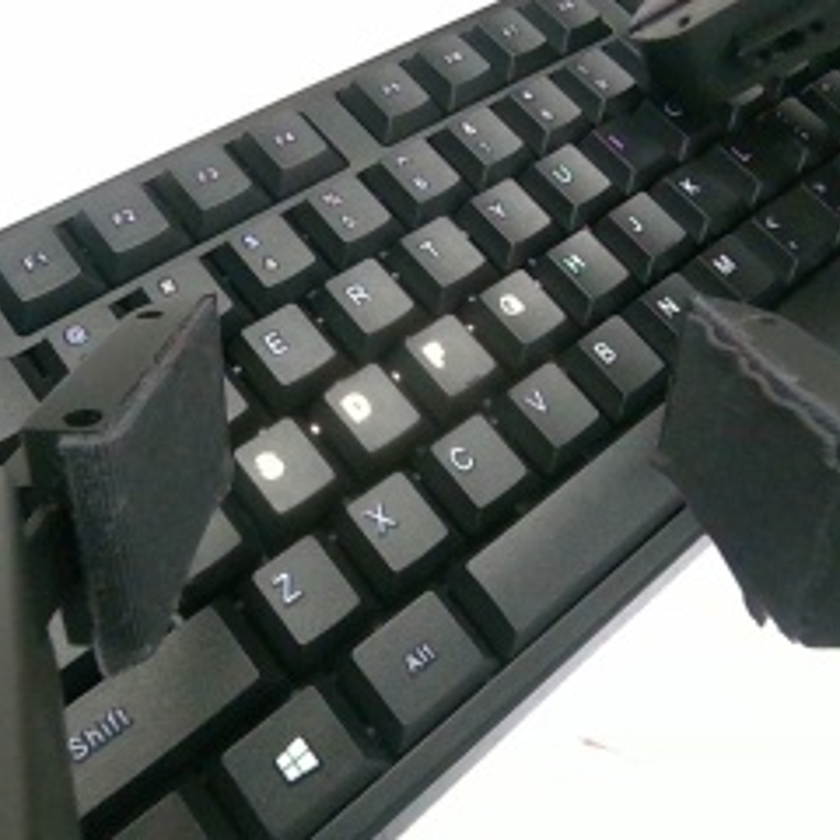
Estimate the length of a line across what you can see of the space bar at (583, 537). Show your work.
True size ≈ 1.6 cm
Endpoints: (551, 498), (609, 568)
Size in the image = √((609 - 551)² + (568 - 498)²) = 91 px
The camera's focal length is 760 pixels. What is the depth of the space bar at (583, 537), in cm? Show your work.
Distance = focal length · true size / size in the image = 760 · 1.6 / 91 = 13.4 cm
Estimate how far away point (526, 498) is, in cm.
13.8
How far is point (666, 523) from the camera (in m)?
0.14
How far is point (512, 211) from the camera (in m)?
0.16
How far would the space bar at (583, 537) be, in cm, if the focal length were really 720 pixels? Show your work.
Distance = focal length · true size / size in the image = 720 · 1.6 / 91 = 12.7 cm
